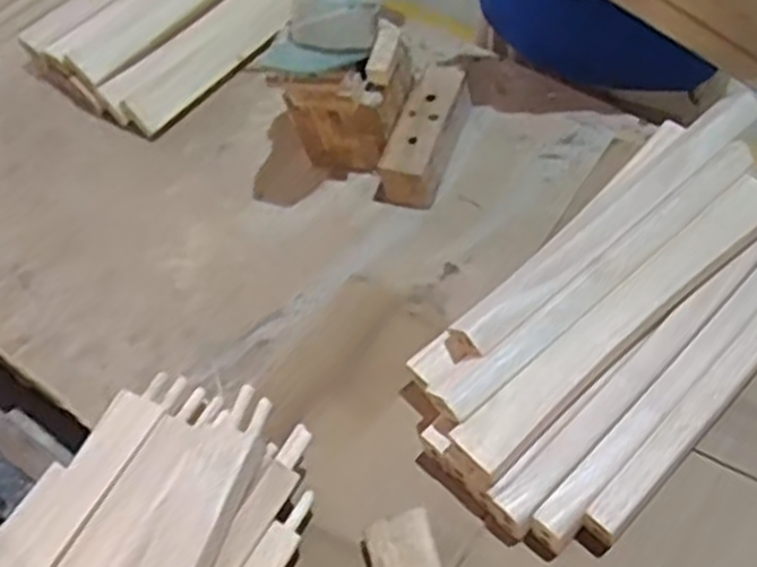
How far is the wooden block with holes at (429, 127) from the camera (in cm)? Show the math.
Edges: (453, 66), (396, 204)
Physical size ≈ 16.1 cm
Size in pixels = √((453 − 396)² + (204 − 66)²) = 149 px
Focal length ≈ 860 px
Depth = focal length × physical size ÷ size in pixels = 860 × 16.1 ÷ 149 = 92.9 cm
